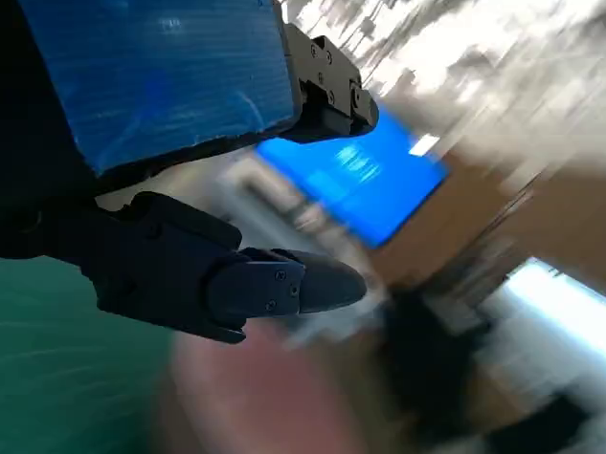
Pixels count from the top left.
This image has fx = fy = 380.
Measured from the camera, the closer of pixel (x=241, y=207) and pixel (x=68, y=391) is pixel (x=68, y=391).
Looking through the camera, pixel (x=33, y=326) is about 31.3 cm away.
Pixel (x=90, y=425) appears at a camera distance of 28.6 cm.
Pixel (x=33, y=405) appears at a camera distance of 26.5 cm.
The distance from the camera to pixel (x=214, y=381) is 38.7 cm.
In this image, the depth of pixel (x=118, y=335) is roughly 38.1 cm.
